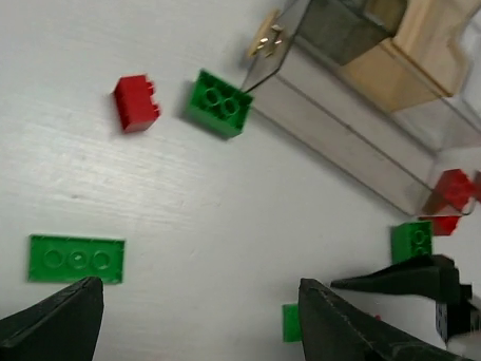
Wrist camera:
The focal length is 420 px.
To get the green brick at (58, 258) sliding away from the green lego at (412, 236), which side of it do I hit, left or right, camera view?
Right.
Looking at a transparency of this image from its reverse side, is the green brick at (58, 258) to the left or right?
Right.
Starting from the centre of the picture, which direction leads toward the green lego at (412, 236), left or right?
Right.
